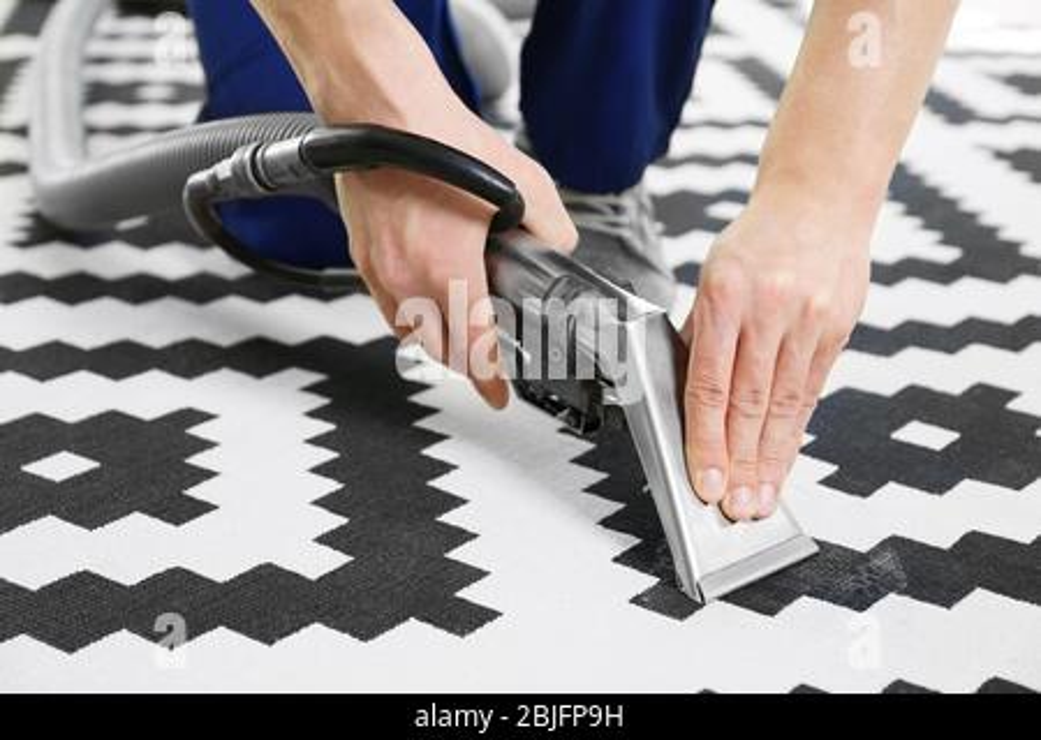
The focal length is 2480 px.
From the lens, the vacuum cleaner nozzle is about 1.28 m away.
